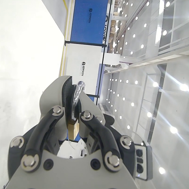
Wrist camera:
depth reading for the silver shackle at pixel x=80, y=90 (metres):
0.12
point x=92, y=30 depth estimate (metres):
3.21
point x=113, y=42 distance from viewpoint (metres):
5.99
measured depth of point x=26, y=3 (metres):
0.24
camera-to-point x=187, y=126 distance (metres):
3.85
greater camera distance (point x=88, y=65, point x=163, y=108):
point x=163, y=108
